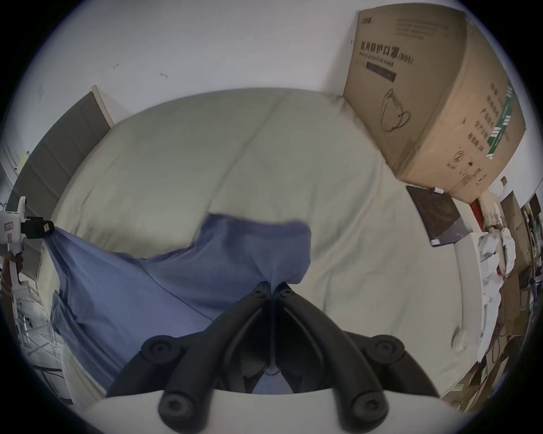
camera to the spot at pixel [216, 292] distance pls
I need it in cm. Around 17.7 centimeters
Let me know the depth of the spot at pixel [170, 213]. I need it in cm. Around 25.1 centimeters
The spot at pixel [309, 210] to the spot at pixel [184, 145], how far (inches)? Around 13.8 inches
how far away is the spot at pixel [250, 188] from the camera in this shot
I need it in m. Around 0.277 meters
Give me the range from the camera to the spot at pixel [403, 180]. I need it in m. Around 0.306 meters
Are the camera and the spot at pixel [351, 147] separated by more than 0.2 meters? Yes
